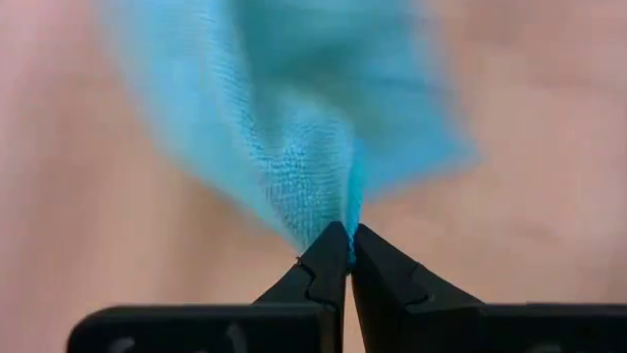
i need the depth for the point at (x=250, y=270)
Tell me briefly.
=> The camera is 9.2 inches from the point at (x=250, y=270).
I'd like the distance from the camera to the point at (x=390, y=55). Tell me briefly.
=> Looks like 9.8 inches.
What's the distance from my viewpoint to the point at (x=69, y=53)? Tell me briefly.
=> Maybe 7.9 inches.
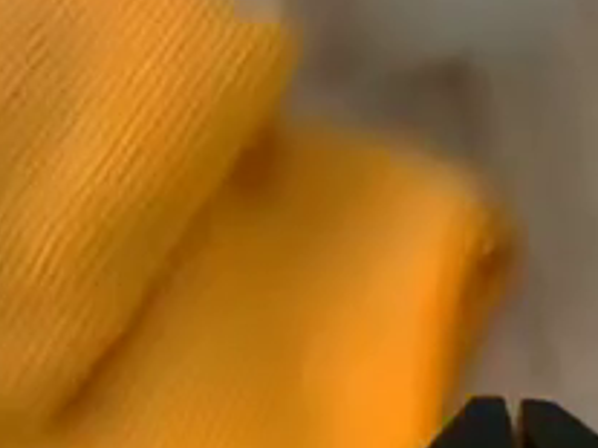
i need the depth for the point at (x=587, y=62)
Tell me briefly.
=> The camera is 9.0 inches from the point at (x=587, y=62).
I'd like the distance from the camera to the point at (x=411, y=278). Tell me briefly.
=> Looks like 7.2 inches.
What's the distance from my viewpoint to the point at (x=70, y=325)? Tell me briefly.
=> Maybe 6.4 inches.
